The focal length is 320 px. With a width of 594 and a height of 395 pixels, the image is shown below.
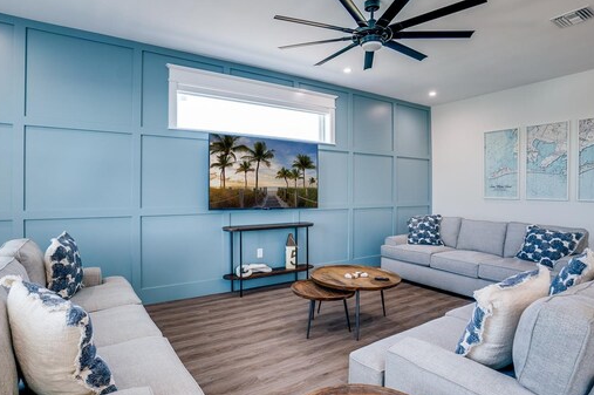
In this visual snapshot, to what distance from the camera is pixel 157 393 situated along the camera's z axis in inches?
50.5

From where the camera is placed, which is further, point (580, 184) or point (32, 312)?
point (580, 184)

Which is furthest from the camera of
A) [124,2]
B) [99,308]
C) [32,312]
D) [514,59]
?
[514,59]

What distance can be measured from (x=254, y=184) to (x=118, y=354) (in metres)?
2.80

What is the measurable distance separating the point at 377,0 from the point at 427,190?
427cm

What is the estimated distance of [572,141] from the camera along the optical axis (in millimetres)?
4514

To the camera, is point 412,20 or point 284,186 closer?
point 412,20

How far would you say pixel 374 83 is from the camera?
16.4 feet

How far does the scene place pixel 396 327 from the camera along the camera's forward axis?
124 inches

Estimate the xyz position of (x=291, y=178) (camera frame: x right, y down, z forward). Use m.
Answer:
(-0.09, -0.26, 4.50)

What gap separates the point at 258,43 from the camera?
142 inches

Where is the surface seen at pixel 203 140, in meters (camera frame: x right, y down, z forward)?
(-1.15, -0.70, 3.96)

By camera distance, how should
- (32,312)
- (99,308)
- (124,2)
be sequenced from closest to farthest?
(32,312) < (99,308) < (124,2)

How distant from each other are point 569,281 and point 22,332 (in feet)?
7.95

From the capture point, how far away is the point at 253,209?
13.9 feet

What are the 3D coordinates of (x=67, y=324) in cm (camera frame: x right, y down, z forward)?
(-75, 41, 103)

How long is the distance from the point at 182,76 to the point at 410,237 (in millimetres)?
3941

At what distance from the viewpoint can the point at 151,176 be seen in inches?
144

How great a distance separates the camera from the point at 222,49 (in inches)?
148

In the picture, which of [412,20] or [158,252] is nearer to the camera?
[412,20]

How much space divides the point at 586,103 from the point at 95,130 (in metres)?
6.04

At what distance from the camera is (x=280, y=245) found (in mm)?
4533

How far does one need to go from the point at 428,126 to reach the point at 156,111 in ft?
16.1
